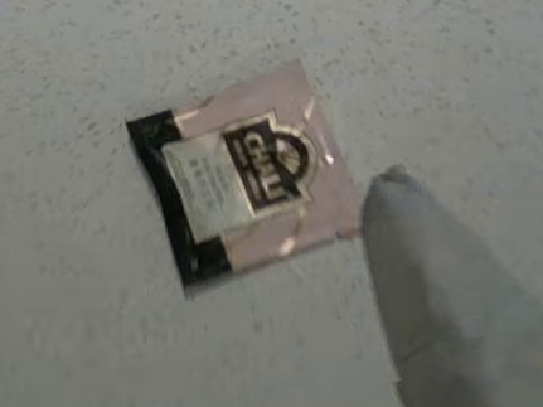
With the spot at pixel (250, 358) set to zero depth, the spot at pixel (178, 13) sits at 2.2 inches.
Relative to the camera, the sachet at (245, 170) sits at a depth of 15.4 inches.
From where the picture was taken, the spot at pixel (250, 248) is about 14.9 inches away.
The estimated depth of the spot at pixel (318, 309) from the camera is 14.6 inches.
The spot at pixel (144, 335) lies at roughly 14.5 inches from the camera.
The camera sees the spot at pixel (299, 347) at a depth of 14.4 inches.
